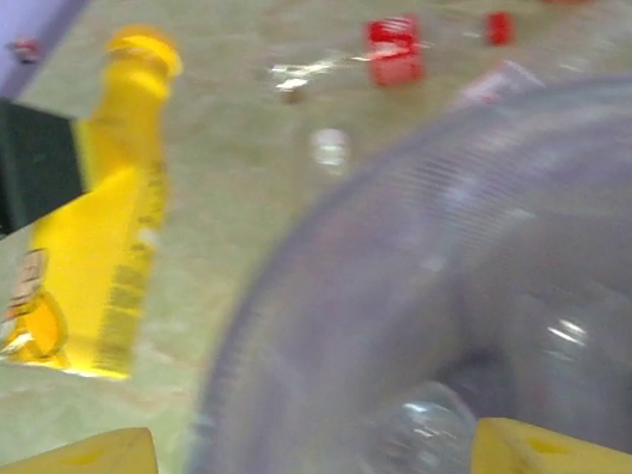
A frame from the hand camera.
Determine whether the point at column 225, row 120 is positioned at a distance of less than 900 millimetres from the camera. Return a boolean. true
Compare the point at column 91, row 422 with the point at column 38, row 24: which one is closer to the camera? the point at column 91, row 422
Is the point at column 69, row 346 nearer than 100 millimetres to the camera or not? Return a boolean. false
